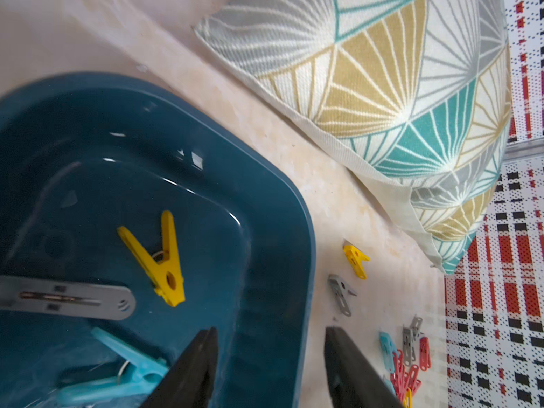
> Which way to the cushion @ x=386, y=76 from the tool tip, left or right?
Right, as far as I can tell.
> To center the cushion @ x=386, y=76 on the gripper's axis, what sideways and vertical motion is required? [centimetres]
It's 7.4 cm to the right and 9.0 cm up in the gripper's frame.
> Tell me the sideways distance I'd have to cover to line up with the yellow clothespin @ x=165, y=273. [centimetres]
Probably 6.4 cm to the left.
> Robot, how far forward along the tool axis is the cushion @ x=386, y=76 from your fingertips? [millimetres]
Roughly 105 mm ahead of the tips.
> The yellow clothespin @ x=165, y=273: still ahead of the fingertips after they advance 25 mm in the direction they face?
yes
